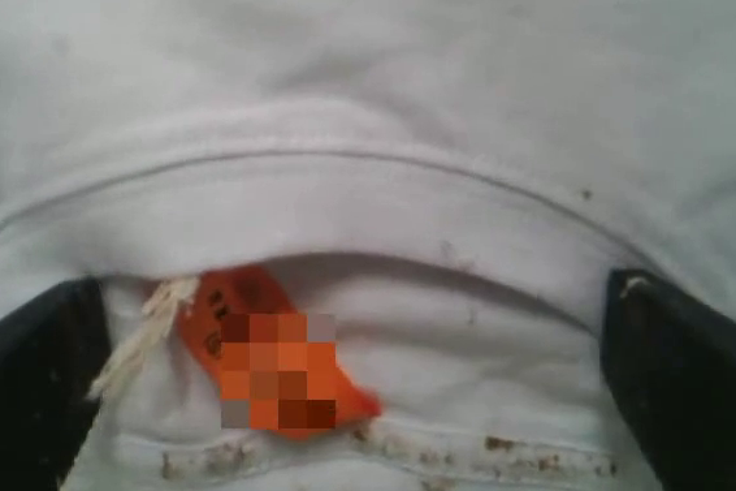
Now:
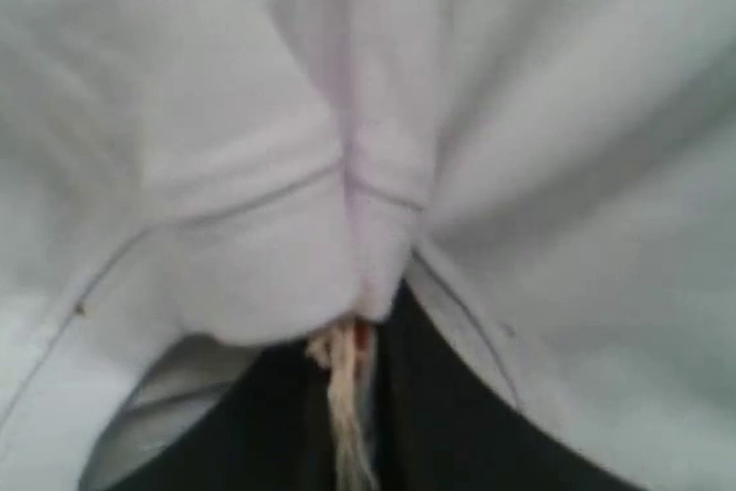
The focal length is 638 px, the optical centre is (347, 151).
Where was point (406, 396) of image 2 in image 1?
on the gripper
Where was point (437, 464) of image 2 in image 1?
on the gripper
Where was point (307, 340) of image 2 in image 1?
on the gripper
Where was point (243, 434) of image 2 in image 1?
on the gripper
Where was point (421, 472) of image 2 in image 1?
on the gripper
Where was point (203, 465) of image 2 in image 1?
on the gripper
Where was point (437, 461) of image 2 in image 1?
on the gripper
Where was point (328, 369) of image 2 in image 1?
on the gripper
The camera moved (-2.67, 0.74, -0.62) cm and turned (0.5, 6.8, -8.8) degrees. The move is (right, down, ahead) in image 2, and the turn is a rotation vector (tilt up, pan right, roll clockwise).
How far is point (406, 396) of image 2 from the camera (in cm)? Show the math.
Match in image 1: it moves with the camera, so can't triangulate
Depth ~ 7.6 cm
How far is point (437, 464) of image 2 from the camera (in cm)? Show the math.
Match in image 1: it moves with the camera, so can't triangulate
Depth ~ 6.2 cm
